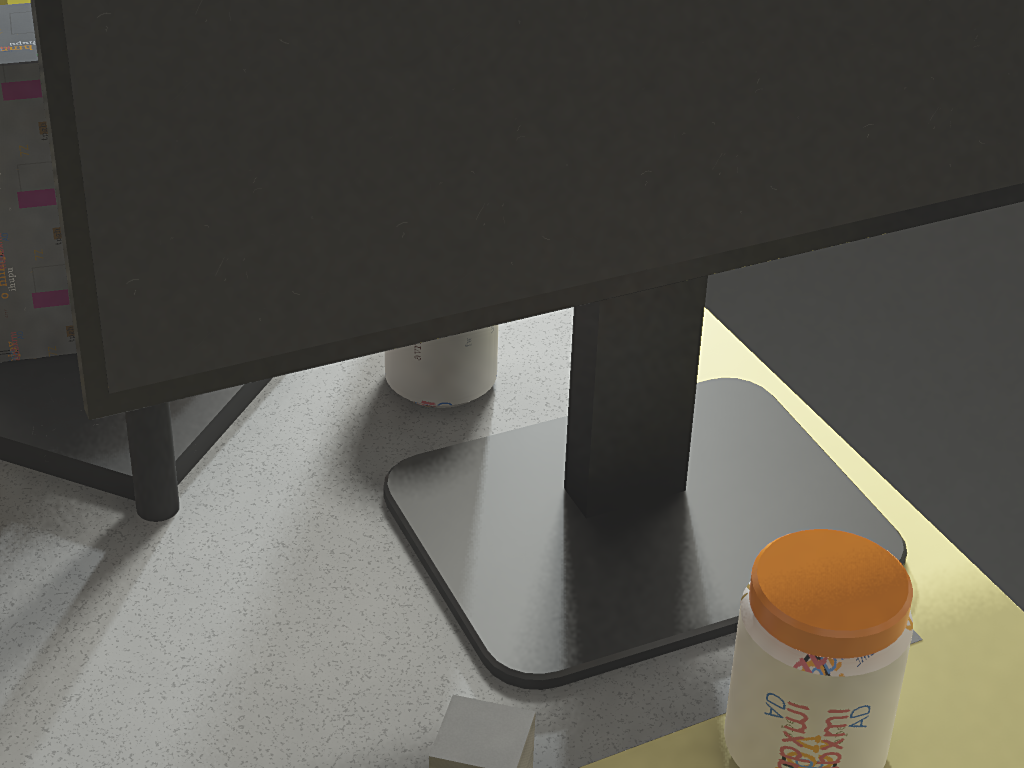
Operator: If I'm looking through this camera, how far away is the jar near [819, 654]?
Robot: The depth is 75.5 centimetres.
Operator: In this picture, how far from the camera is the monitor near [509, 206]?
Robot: I'd estimate 79.5 centimetres.
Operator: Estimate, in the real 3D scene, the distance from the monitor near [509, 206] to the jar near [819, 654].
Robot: Estimated: 22.0 centimetres.
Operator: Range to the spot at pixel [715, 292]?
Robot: Maybe 242.6 centimetres.
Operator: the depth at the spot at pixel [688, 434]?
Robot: I'd estimate 93.2 centimetres.
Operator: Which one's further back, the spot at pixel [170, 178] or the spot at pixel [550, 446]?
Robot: The spot at pixel [550, 446] is deeper.
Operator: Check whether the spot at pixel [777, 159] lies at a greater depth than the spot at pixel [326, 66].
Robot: yes
